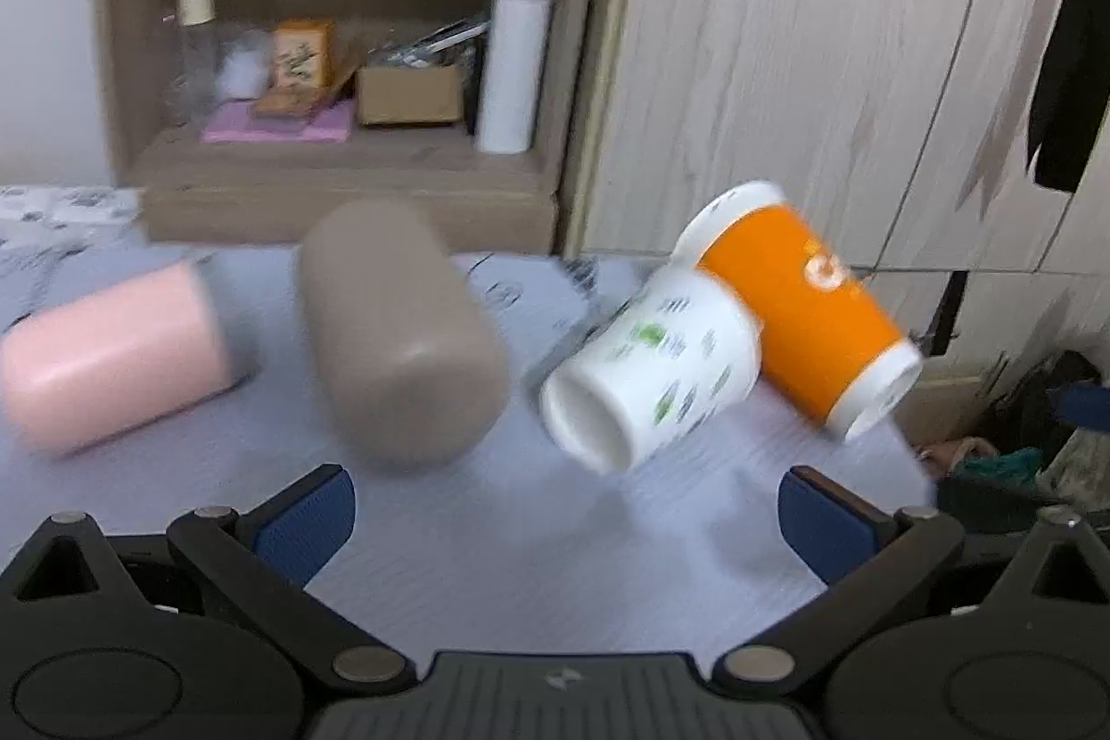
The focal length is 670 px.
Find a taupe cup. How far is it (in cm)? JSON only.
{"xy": [400, 337], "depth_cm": 23.4}
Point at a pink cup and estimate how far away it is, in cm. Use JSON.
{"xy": [115, 359], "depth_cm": 22.4}
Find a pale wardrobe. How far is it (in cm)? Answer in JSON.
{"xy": [864, 34], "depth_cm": 57.1}
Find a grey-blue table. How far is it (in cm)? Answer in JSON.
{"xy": [463, 569], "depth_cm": 23.5}
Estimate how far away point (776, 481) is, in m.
0.29
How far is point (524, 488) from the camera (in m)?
0.27
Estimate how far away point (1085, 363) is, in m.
0.95
